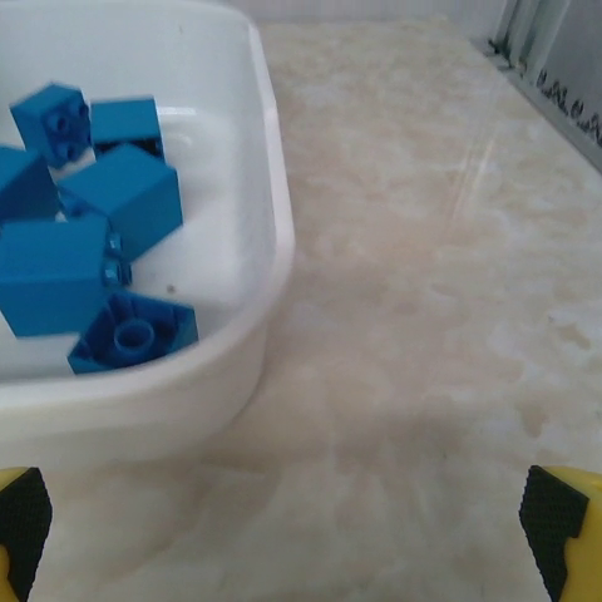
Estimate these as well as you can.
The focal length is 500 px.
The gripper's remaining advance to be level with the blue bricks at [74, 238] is 10.4 centimeters.
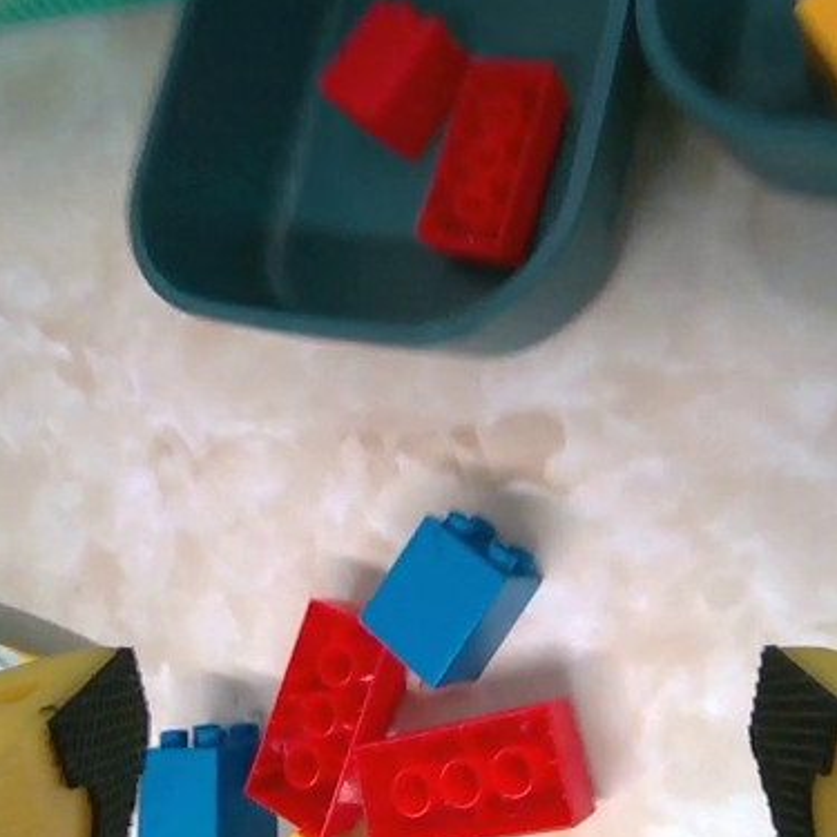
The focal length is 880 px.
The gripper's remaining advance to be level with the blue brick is 12.7 centimeters.
